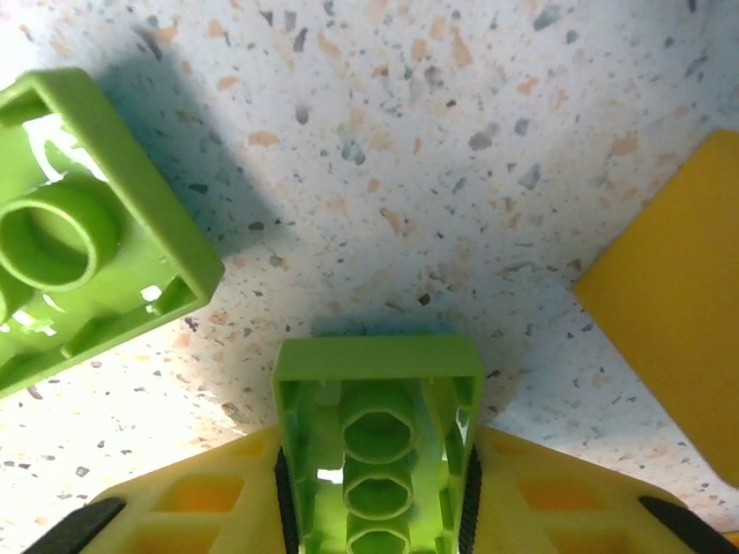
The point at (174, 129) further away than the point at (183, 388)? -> No.
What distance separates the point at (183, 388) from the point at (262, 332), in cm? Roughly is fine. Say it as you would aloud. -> Two centimetres.
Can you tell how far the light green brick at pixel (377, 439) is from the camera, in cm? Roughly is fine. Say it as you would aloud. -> Eight centimetres.
